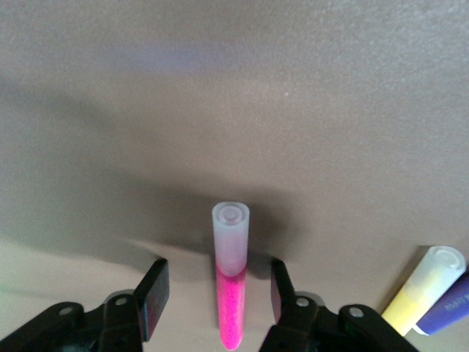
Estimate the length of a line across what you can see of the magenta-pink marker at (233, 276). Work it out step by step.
True size ≈ 1.4 cm
Opposite edges: (216, 276), (245, 276)
Size in the image = 245 - 216 = 29 px
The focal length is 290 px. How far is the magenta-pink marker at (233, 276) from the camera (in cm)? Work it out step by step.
Distance from the camera = focal length * true size / size in the image = 290 * 1.4 / 29 = 14.0 cm
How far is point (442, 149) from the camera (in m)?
0.098
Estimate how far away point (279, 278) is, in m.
0.136
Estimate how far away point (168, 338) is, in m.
0.211
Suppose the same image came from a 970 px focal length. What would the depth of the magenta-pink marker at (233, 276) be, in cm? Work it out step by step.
Distance from the camera = focal length * true size / size in the image = 970 * 1.4 / 29 = 46.8 cm
